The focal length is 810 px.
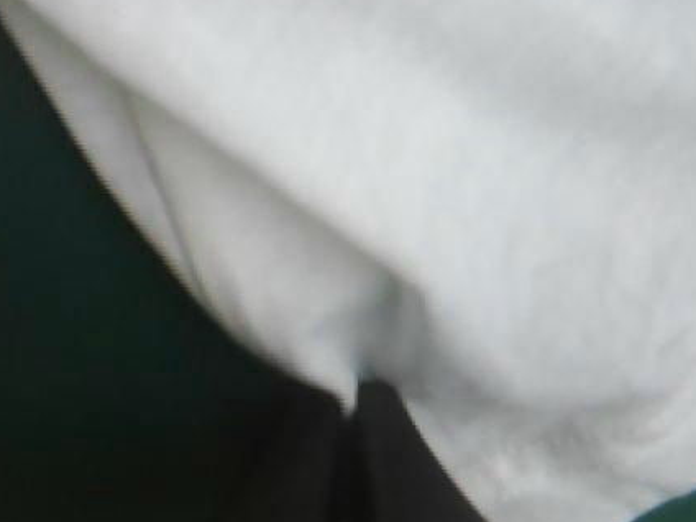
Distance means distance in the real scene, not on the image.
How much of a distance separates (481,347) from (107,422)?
0.165 ft

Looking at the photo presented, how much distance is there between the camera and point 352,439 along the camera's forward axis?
0.340ft

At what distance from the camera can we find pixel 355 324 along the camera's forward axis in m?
0.11

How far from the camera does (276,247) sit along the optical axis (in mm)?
101

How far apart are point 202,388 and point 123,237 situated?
24 mm

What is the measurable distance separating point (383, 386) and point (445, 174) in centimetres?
3.1

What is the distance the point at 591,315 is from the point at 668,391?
0.02 meters

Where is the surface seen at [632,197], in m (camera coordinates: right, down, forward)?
(0.039, -0.009, 0.112)

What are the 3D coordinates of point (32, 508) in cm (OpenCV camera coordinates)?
(-4.2, 3.3, 10.9)

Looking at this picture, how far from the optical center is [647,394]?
0.12m

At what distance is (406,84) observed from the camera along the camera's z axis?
0.10 metres

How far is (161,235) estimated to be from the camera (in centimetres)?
9.8

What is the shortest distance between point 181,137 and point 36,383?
0.121 feet

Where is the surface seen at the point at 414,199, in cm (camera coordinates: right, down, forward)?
(0.8, -0.8, 10.1)

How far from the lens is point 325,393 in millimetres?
111

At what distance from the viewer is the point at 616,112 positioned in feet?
0.35

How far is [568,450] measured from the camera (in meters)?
0.12

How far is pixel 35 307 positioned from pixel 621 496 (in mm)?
91
